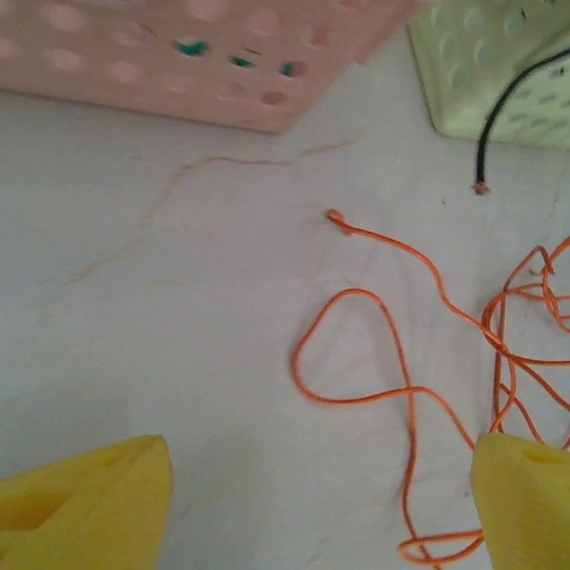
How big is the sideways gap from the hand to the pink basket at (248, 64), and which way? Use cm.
2.0cm to the left
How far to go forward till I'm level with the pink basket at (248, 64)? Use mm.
70mm
